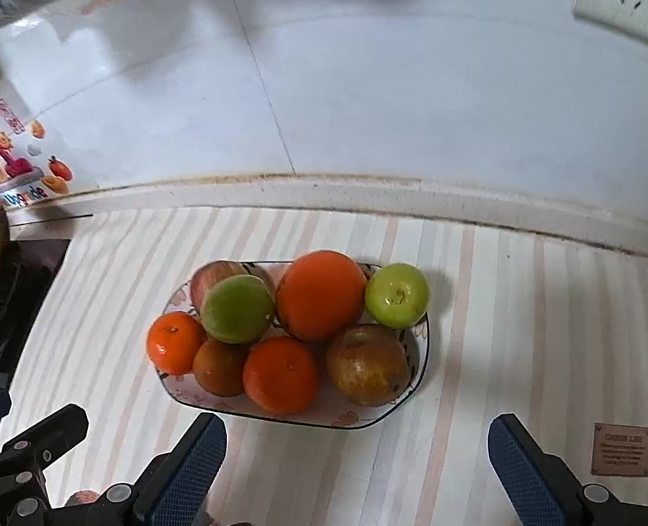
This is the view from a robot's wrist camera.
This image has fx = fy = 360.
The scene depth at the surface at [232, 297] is 28.0 centimetres.
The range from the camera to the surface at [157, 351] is 30.9 centimetres.
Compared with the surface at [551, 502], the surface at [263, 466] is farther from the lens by 22.5 centimetres.
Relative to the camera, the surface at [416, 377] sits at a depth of 27.4 centimetres.
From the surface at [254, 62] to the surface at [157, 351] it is 28.1 centimetres.
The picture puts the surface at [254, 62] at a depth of 30.0 centimetres.
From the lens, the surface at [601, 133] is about 24.4 centimetres away.
